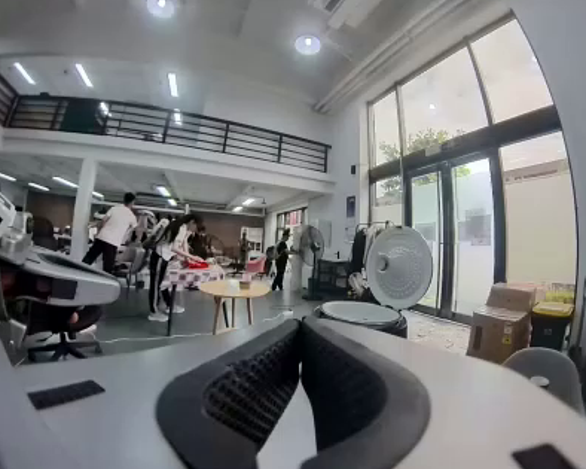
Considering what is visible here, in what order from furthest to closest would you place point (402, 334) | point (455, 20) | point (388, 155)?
point (388, 155) → point (455, 20) → point (402, 334)

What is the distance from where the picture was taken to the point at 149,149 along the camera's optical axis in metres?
4.55

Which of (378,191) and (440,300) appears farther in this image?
(378,191)

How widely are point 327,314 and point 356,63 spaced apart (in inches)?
236.69

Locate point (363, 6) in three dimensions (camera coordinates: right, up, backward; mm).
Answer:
(1341, 4324, -2961)

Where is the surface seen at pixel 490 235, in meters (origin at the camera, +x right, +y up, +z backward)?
(2.886, -0.091, -2.686)

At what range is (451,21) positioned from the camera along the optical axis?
249.9 cm

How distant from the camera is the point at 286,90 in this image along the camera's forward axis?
568.9 centimetres

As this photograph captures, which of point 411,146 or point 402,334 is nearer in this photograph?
point 402,334

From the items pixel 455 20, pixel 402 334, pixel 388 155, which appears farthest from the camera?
pixel 388 155

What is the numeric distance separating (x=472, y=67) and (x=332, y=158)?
4.12 metres

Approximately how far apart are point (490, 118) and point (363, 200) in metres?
3.04

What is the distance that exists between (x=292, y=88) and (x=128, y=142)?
4.61 m

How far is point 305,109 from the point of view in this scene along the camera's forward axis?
6203 millimetres

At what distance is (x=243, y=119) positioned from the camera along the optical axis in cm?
550.3

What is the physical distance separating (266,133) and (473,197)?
502.0cm

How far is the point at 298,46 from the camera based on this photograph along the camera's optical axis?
4075mm

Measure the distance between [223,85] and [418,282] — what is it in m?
6.75

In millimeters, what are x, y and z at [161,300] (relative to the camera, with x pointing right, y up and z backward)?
(-2175, -1119, -3451)

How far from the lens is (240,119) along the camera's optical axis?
5.48 m

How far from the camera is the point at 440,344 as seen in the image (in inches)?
92.42

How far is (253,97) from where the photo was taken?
5634mm
